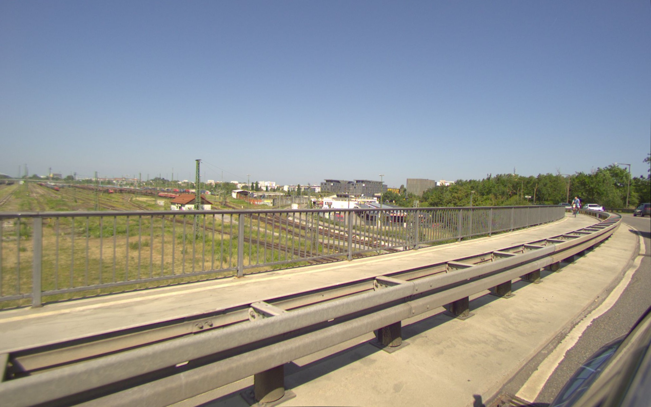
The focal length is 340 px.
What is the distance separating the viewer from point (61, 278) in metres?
34.3

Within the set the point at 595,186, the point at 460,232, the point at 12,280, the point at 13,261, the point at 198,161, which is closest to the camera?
the point at 460,232

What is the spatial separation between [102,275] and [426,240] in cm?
3812

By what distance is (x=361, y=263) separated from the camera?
48.2m

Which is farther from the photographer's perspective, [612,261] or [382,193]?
[382,193]

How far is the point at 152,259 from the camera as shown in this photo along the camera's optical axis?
1729 inches

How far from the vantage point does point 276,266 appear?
1606 inches

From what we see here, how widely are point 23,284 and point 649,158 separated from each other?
82881 millimetres

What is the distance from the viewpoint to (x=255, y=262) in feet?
140

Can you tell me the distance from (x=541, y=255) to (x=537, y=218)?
1274 centimetres

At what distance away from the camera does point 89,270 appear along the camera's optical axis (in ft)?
123

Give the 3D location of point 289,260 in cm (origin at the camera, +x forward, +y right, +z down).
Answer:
(4260, -408, 747)

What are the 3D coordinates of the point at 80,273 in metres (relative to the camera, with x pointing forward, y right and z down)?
(36.67, -26.22, 7.70)

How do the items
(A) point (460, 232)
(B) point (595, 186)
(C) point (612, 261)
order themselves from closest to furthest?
(C) point (612, 261) → (A) point (460, 232) → (B) point (595, 186)

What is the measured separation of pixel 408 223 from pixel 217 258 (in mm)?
41009

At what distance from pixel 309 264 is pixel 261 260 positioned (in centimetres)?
624

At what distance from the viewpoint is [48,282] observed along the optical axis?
107 ft

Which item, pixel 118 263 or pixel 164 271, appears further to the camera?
pixel 118 263

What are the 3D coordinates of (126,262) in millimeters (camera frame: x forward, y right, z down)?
(42062, -24334, 7598)

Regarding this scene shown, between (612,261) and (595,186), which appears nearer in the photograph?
(612,261)

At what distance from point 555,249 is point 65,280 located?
41163mm

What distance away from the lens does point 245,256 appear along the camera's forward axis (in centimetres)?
4713

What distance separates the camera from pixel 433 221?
28.5 ft
